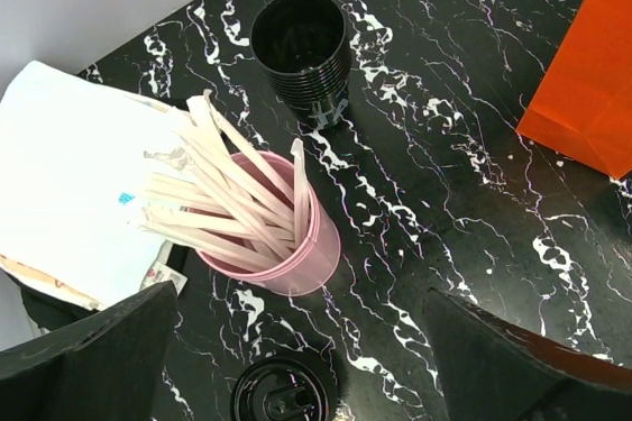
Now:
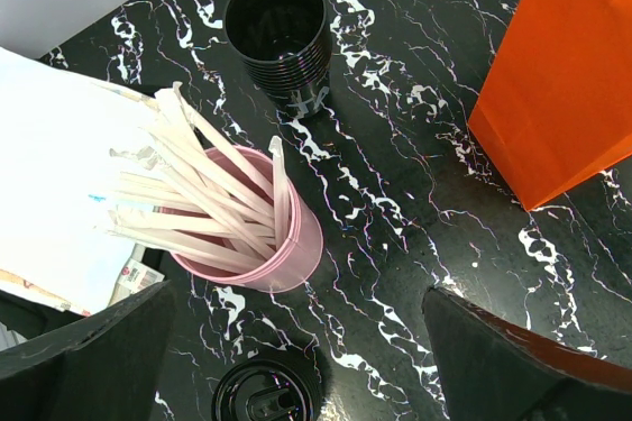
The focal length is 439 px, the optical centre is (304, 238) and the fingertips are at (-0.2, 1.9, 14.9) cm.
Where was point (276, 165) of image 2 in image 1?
[297, 168]
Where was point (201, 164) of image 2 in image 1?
[227, 167]
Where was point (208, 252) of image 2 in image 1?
[230, 250]
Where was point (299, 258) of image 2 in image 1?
[316, 262]
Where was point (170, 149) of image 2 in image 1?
[198, 152]
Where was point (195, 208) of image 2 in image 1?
[220, 209]
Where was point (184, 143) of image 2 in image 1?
[212, 147]
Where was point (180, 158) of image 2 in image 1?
[207, 161]
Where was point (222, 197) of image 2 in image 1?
[245, 199]
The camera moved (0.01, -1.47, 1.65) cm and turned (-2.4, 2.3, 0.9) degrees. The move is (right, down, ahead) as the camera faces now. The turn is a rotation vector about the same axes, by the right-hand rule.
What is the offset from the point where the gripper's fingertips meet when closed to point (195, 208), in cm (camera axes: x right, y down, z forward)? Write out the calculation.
In image 1: (220, 209)
Lens distortion: small
Corrected for the turn = (220, 209) rotated by (2.4, -2.3, -0.9) degrees = (201, 192)
Parallax in y = 192 - 208 = -16 px
Pixels from centre = 192 - 238 = -46 px
Depth = (focal length · move down - pixels from centre · move ahead) / parallax = (439 · (-1.47) - (-46) · 1.65) / (-16) = (-645.33 - (-75.9)) / (-16) = -569.43 / (-16) = 35.6 cm
Right of the camera = (x - centre x) · depth / focal length = (195 - 304) · 35.6 / 439 = -8.8 cm
Down from the camera = (y - centre y) · depth / focal length = (208 - 238) · 35.6 / 439 = -2.4 cm
Offset = (right, down, depth) - fingertips = (-8.8, -2.4, 35.6) - (-0.2, 1.9, 14.9) = (-8.6, -4.3, 20.7) cm
Between the fingers? no
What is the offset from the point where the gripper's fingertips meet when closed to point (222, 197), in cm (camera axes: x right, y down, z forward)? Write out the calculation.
In image 1: (245, 199)
Lens distortion: small
Corrected for the turn = (245, 199) rotated by (2.4, -2.3, -0.9) degrees = (226, 181)
Parallax in y = 181 - 197 = -16 px
Pixels from centre = 181 - 238 = -57 px
Depth = (focal length · move down - pixels from centre · move ahead) / parallax = (439 · (-1.47) - (-57) · 1.65) / (-16) = (-645.33 - (-94.05)) / (-16) = -551.28 / (-16) = 34.5 cm
Right of the camera = (x - centre x) · depth / focal length = (222 - 304) · 34.5 / 439 = -6.4 cm
Down from the camera = (y - centre y) · depth / focal length = (197 - 238) · 34.5 / 439 = -3.2 cm
Offset = (right, down, depth) - fingertips = (-6.4, -3.2, 34.5) - (-0.2, 1.9, 14.9) = (-6.2, -5.1, 19.6) cm
Between the fingers? no
